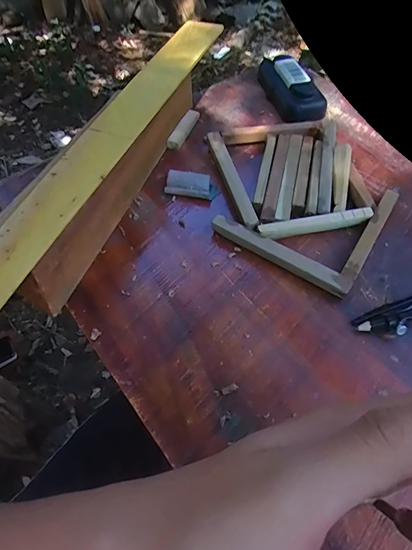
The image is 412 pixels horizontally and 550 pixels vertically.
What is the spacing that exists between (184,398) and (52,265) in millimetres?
127

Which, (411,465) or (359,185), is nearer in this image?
(411,465)

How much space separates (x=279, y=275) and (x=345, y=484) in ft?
0.65

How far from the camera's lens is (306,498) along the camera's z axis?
11.3cm

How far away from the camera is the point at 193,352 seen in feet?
0.86

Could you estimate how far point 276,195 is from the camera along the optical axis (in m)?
0.34

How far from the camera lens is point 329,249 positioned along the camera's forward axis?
0.32 metres

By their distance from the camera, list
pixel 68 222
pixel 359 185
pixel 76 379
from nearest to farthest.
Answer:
1. pixel 68 222
2. pixel 359 185
3. pixel 76 379

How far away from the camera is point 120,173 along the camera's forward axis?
312 mm

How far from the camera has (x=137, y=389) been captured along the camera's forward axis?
250mm

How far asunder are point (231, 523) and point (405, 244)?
281 mm

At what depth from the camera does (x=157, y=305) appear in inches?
11.32

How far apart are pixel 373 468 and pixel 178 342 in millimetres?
171

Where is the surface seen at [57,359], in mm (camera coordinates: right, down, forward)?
(-476, 269, 1198)

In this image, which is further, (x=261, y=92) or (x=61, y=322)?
(x=61, y=322)

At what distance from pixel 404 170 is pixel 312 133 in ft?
0.33

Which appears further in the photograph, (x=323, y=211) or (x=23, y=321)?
(x=23, y=321)

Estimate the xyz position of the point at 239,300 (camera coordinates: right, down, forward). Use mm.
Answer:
(26, 19, 289)

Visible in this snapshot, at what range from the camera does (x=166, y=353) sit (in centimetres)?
26.3

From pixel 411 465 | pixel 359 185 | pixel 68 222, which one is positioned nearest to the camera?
pixel 411 465

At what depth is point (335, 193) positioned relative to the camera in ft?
1.11

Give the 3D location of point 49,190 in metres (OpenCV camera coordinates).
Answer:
(-0.112, -0.060, 0.268)

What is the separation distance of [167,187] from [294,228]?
0.409 ft
